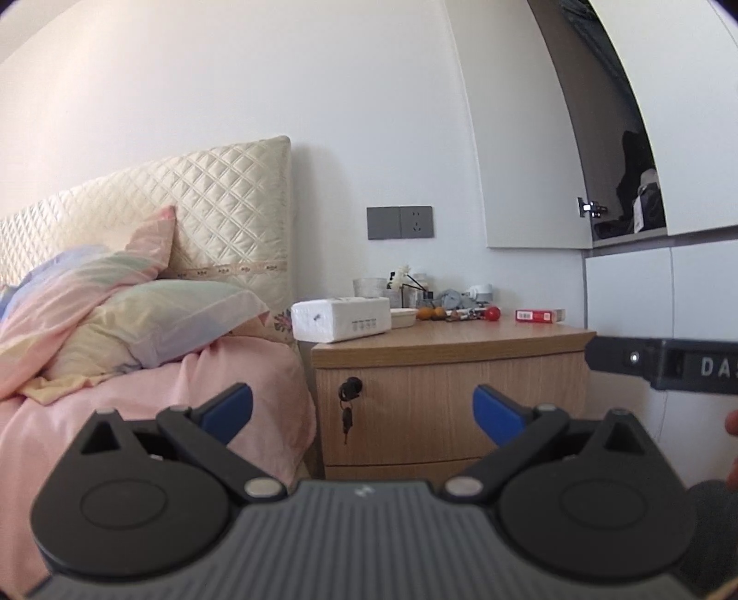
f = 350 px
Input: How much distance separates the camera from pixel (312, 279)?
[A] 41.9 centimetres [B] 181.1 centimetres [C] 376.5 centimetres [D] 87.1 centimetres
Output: D
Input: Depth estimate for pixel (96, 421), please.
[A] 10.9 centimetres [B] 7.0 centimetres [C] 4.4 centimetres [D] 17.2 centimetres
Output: B
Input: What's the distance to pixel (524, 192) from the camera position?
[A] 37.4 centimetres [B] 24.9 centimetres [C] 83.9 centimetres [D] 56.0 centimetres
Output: C
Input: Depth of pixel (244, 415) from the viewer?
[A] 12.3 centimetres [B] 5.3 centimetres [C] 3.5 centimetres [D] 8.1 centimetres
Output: A
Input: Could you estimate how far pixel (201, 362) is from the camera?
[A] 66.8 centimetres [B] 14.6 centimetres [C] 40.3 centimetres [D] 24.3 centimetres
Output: C
